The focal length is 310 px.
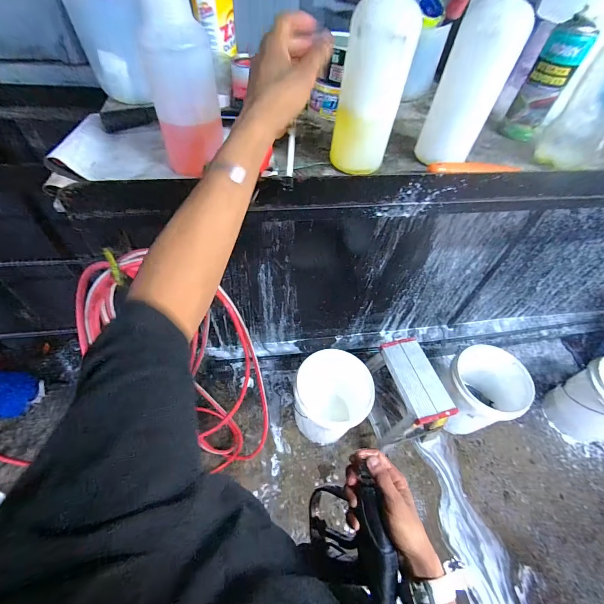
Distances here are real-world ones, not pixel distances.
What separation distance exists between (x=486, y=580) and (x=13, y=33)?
201.7cm

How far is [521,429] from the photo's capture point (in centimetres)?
144.8

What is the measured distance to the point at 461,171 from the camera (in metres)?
0.469

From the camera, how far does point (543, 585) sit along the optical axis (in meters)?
1.111

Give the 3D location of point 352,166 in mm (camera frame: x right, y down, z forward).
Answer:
(80, -216, 499)

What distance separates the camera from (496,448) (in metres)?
1.390

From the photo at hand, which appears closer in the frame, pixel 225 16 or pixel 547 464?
pixel 225 16

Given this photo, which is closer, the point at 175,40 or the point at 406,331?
the point at 175,40

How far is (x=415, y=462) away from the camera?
1.335 meters

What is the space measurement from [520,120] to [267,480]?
137.5cm

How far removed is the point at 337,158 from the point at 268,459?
121.8 cm

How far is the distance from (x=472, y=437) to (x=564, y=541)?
17.70 inches

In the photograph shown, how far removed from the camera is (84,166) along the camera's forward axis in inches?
17.18

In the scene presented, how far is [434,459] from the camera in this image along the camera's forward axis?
1344 mm

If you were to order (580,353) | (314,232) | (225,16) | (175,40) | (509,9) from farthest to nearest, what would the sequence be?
(580,353) → (314,232) → (225,16) → (509,9) → (175,40)

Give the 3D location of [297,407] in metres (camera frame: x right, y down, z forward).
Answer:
(-0.025, 0.493, 1.411)

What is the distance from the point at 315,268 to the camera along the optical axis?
49.12 inches

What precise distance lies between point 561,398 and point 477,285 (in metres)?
0.654

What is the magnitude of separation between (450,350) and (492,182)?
1346mm

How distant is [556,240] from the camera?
131.4 cm

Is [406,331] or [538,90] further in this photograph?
[406,331]

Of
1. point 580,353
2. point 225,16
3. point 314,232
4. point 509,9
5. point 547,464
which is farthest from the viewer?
point 580,353

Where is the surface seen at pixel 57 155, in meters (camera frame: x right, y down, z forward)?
(-0.334, -0.198, 0.416)
